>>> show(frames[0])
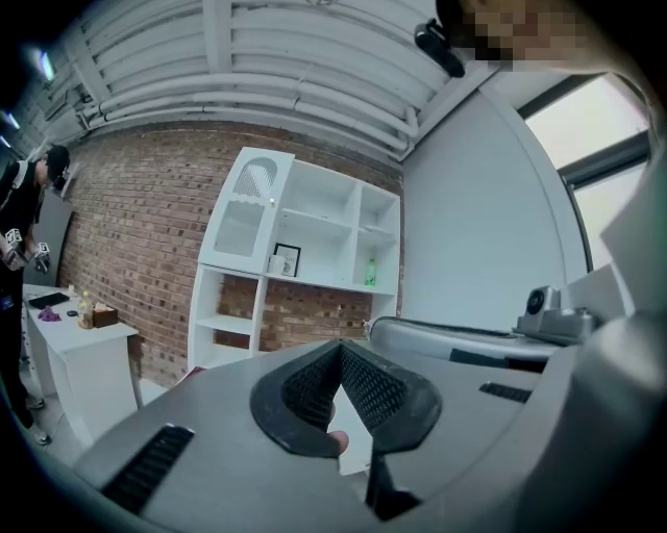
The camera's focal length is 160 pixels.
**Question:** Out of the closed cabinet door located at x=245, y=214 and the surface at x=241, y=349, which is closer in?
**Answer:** The closed cabinet door located at x=245, y=214, I think.

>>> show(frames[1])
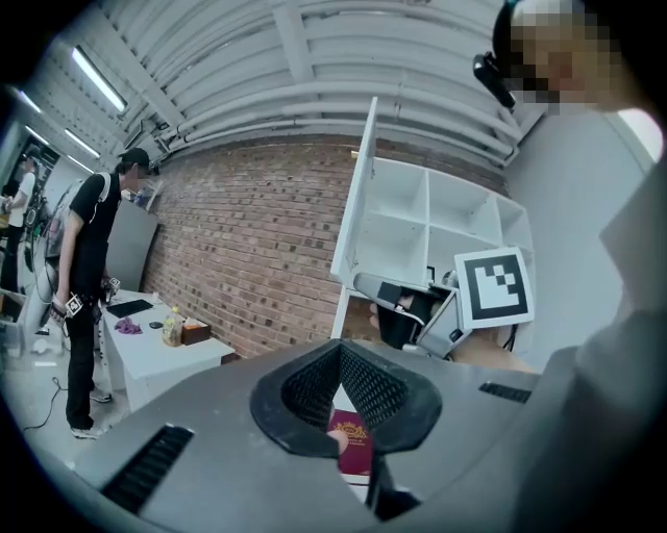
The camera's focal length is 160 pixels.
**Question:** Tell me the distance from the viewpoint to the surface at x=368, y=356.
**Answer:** I'd estimate 0.083 metres.

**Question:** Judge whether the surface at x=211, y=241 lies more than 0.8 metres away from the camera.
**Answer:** Yep

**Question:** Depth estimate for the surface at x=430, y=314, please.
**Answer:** Its depth is about 0.134 metres.

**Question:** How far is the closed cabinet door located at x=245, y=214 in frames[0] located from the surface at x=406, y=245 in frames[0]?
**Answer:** Around 1.249 metres.

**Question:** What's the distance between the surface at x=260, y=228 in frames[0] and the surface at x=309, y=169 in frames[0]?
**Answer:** approx 0.466 metres

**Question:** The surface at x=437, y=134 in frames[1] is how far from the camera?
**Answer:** Depth: 0.888 metres.

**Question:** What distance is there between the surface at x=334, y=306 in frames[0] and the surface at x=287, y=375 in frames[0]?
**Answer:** Straight line: 0.988 metres.

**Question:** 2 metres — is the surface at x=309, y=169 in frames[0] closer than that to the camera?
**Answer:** Yep

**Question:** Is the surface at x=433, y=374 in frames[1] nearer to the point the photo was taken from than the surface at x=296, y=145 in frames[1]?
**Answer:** Yep

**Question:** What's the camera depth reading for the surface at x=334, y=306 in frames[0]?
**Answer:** Estimated at 1.022 metres.

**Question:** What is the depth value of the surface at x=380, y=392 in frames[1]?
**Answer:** 0.067 metres or so.

